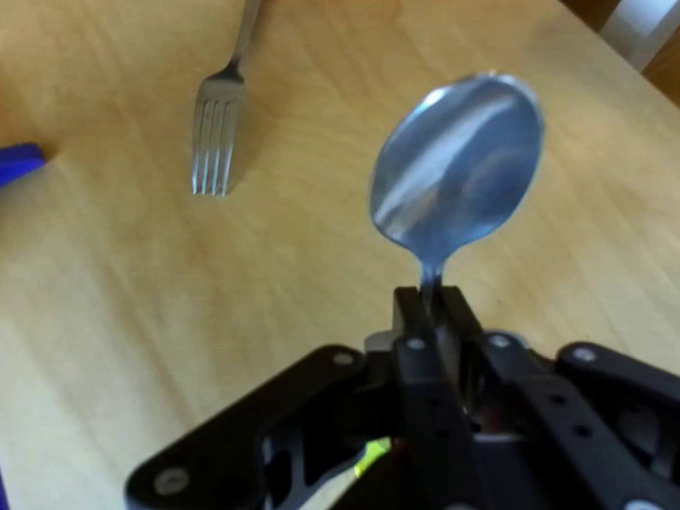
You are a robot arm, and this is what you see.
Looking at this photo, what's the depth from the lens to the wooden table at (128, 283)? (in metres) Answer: 0.303 m
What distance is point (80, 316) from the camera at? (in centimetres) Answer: 30.0 cm
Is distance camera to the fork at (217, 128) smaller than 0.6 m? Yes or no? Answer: yes
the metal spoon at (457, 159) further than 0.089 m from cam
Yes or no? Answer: yes
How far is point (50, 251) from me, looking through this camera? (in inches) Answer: 12.4 in
